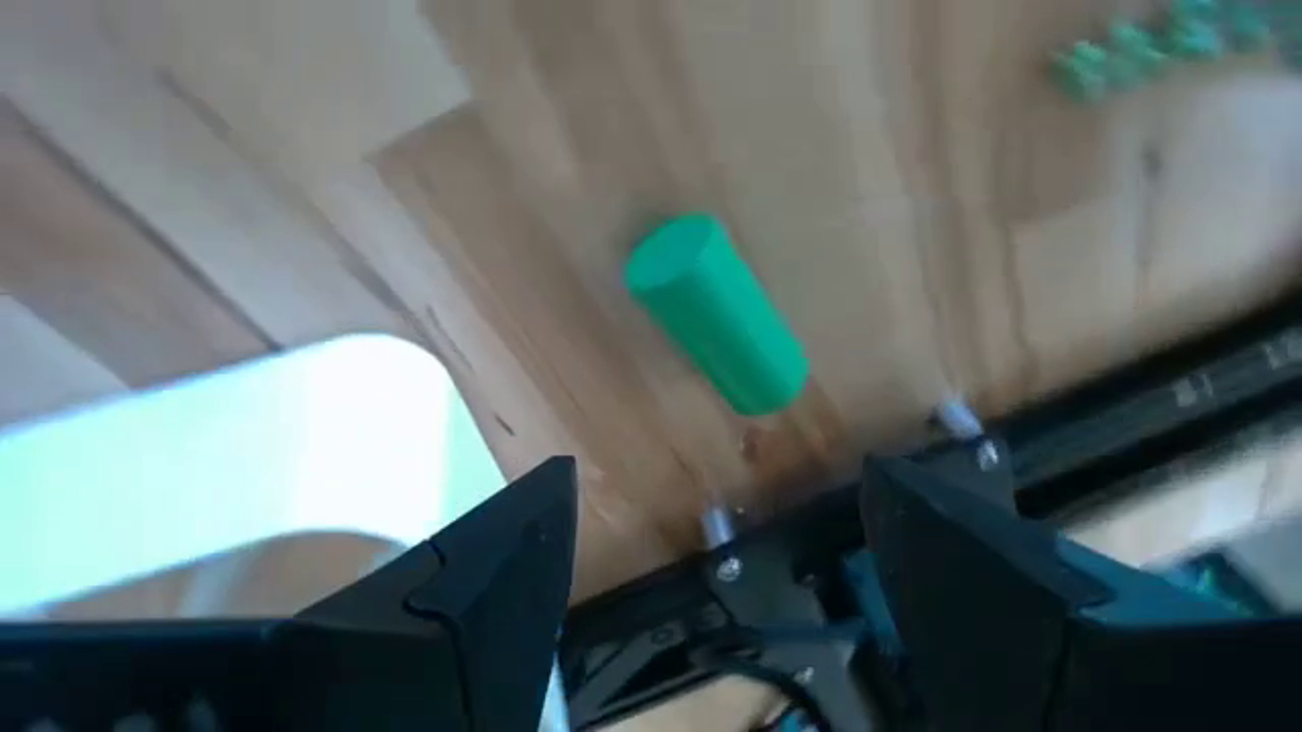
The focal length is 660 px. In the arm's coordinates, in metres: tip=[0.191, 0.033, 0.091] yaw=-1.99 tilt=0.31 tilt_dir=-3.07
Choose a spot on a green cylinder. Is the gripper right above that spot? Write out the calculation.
Green cylinder: at (715, 318)
Where the gripper would land: (650, 229)
Offset right in the picture ~ 0.016 m
Offset up in the picture ~ -0.020 m
Picture right, in the arm's axes = (cos(yaw), sin(yaw)) = (cos(-1.99), sin(-1.99)) = (-0.407, -0.913)
Picture up, in the arm's axes = (-sin(yaw), cos(yaw)) = (0.913, -0.407)
Move = offset right * picture right + offset up * picture up = 0.016 * (-0.407, -0.913) + (-0.020) * (0.913, -0.407) = (-0.025, -0.006) m
Target = tip + move = (0.191, 0.033) + (-0.025, -0.006) = (0.166, 0.027) m
Length of the move = sqrt((-0.025)**2 + (-0.006)**2) = 0.026 m
Lined up (within 0.02 m)? 0.026 >= 0.02, so no
